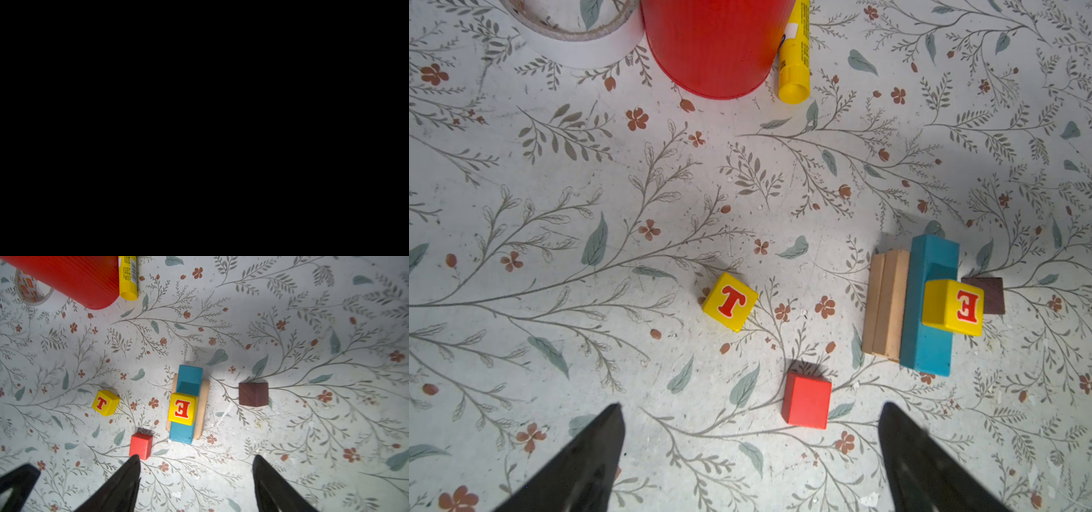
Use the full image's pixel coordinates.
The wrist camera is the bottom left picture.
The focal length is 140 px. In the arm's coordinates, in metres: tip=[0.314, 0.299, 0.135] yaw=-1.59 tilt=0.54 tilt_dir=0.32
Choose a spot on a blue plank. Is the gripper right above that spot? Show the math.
Blue plank: at (189, 375)
Going straight down, the gripper lands at: (211, 420)
Gap right in the image: about -0.023 m
Gap up in the image: about 0.060 m
Image right, in the arm's axes = (cos(yaw), sin(yaw)) = (cos(-1.59), sin(-1.59)) = (-0.019, -1.000)
Image up, in the arm's axes = (-sin(yaw), cos(yaw)) = (1.000, -0.019)
Move = gap right * image right + gap up * image up = -0.023 * (-0.019, -1.000) + 0.060 * (1.000, -0.019) = (0.060, 0.022) m
New position = tip + move = (0.314, 0.299) + (0.060, 0.022) = (0.374, 0.321) m
Length of the move = sqrt(0.060^2 + 0.022^2) = 0.064 m
Lined up (within 0.02 m)? 0.064 >= 0.02, so no
